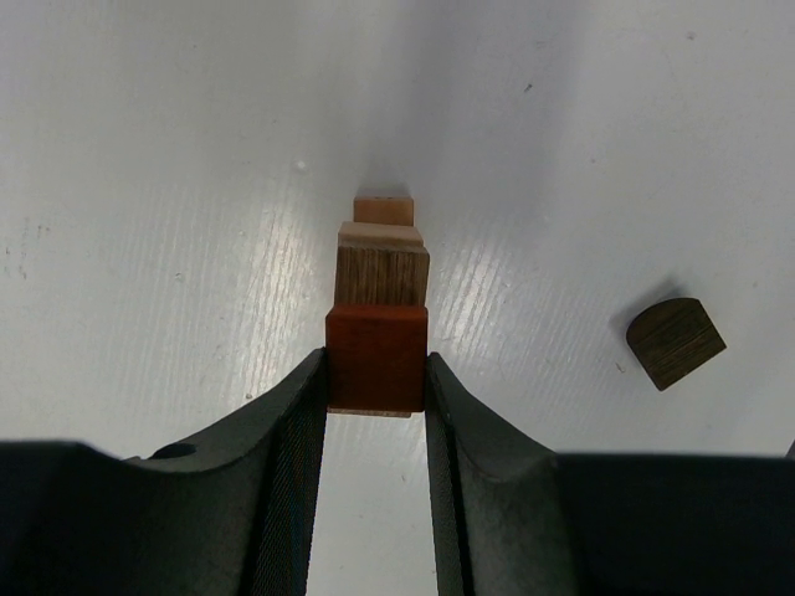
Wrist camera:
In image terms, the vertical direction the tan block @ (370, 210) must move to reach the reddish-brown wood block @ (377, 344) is down.
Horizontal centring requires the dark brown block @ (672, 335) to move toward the left.
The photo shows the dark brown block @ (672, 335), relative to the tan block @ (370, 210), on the right.
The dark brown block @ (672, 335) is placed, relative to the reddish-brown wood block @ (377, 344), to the right in this shot.
